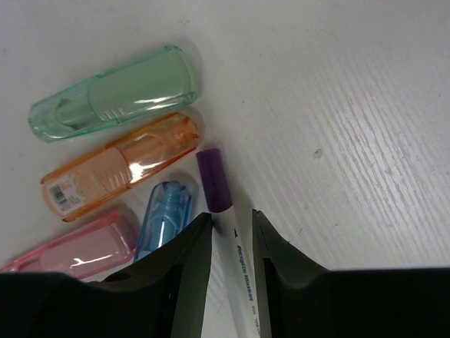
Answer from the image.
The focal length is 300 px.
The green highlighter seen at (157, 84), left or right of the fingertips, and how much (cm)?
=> 3.2 cm left
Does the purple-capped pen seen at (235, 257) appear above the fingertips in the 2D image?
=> No
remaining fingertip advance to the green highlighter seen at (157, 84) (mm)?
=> 37 mm
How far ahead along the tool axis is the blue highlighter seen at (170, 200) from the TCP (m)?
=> 0.007 m
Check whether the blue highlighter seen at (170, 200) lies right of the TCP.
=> No
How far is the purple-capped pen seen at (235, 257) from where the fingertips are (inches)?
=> 0.9 in
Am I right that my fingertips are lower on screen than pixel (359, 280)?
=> No
